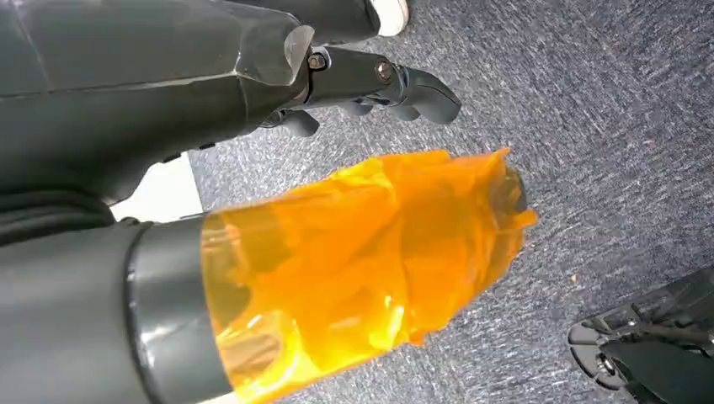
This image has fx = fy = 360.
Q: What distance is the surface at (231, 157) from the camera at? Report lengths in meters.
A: About 1.235 meters.
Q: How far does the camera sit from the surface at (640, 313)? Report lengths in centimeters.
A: Looks like 44.6 centimeters.
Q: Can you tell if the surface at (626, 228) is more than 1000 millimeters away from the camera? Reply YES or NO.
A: NO
